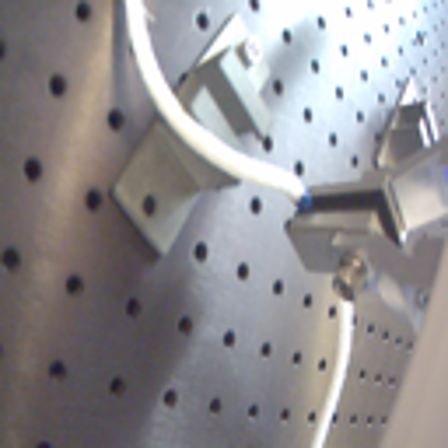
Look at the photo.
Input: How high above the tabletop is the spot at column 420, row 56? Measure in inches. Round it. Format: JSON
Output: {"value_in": 0}
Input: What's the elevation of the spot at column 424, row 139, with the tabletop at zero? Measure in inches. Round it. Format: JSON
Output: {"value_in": 1}
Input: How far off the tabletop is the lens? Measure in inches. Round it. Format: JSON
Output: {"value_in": 5}
